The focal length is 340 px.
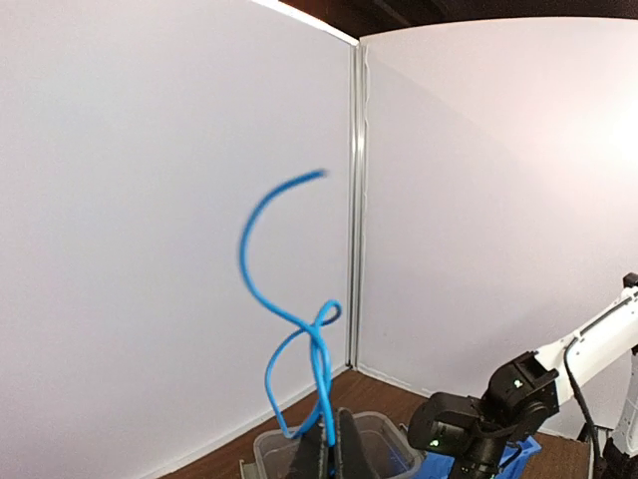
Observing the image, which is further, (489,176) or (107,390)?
(489,176)

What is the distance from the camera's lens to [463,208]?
0.741 meters

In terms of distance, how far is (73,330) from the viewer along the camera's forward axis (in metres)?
0.407

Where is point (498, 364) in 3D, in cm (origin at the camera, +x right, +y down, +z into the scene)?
(42.4, 28.3, 72.4)

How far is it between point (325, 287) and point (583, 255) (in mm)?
634

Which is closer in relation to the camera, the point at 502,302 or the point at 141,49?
the point at 141,49

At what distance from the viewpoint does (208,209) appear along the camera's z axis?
1.908 feet

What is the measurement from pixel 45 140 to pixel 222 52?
35.7cm

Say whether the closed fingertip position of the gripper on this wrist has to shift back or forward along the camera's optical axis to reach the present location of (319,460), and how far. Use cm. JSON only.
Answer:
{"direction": "back", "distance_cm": 2.7}

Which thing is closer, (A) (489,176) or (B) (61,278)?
(B) (61,278)

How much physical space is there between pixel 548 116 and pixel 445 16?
3.053m

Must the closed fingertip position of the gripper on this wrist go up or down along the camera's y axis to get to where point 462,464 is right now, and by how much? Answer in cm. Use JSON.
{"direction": "down", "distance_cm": 19.8}

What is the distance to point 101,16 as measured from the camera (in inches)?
13.89

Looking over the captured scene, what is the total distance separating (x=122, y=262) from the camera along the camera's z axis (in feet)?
1.529

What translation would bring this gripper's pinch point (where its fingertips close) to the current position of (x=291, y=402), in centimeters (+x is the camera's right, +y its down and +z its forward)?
(-9.3, 33.7, 70.2)

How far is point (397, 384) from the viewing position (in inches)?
35.26

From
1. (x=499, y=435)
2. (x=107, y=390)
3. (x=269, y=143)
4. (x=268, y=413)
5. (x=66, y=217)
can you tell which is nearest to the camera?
(x=499, y=435)

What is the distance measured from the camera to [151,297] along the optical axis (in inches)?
20.14

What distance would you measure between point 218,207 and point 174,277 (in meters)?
0.153

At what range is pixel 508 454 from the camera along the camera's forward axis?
438 mm

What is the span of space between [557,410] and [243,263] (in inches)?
22.95

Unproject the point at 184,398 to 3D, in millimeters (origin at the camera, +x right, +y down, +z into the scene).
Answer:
(-280, 292, 576)

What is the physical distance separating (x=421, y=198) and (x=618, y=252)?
491mm

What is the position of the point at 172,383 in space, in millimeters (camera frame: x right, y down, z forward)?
(-292, 252, 554)

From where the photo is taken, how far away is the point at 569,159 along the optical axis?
56.1 cm

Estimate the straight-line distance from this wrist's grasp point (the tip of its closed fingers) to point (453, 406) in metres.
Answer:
0.284

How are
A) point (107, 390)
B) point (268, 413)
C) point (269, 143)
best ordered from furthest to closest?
point (268, 413)
point (269, 143)
point (107, 390)
